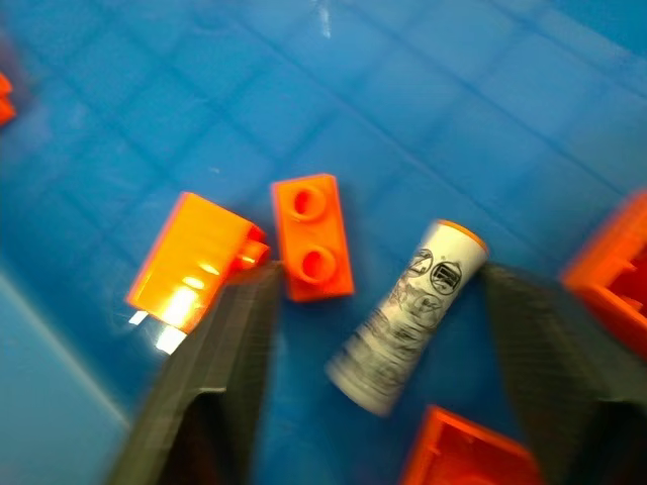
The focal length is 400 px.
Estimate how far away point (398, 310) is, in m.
0.099
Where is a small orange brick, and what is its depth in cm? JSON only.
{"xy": [314, 237], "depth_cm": 10.8}
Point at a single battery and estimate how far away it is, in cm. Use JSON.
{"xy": [405, 315], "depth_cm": 9.8}
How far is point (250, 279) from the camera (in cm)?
8.4
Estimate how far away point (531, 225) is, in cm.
11.3
